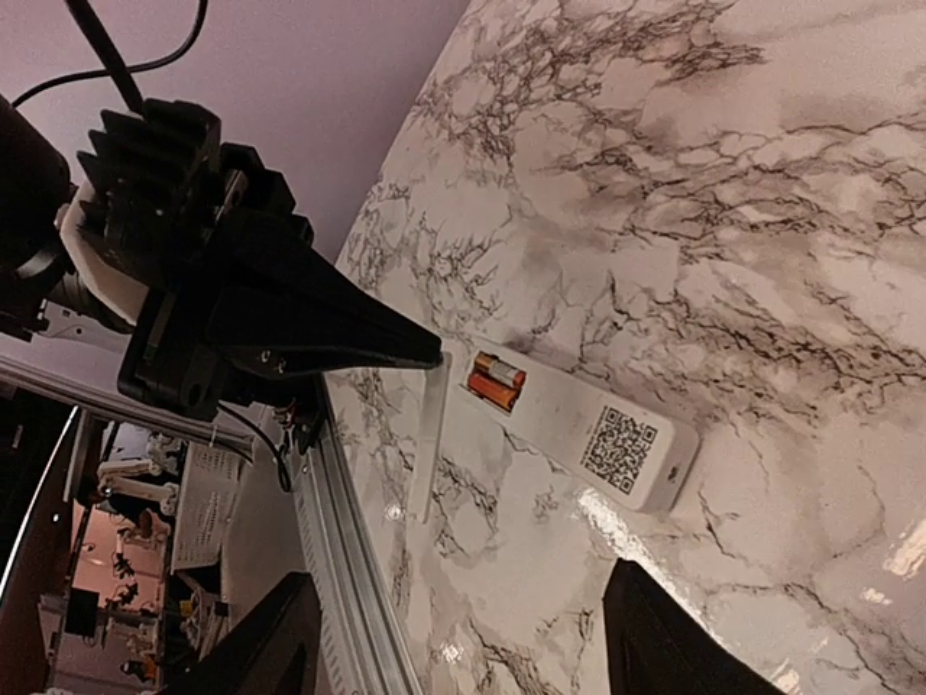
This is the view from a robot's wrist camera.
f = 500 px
**Numbering the items starting from the image's right edge, which gets number 1, the orange-copper battery near (481, 384) or the QR code label near (622, 440)?
(1) the QR code label
(2) the orange-copper battery**
1

**If the image were spun half a turn in its own plane, would the orange-copper battery near (481, 384) lie to the left or right of the QR code label near (622, 440)?
(1) left
(2) right**
2

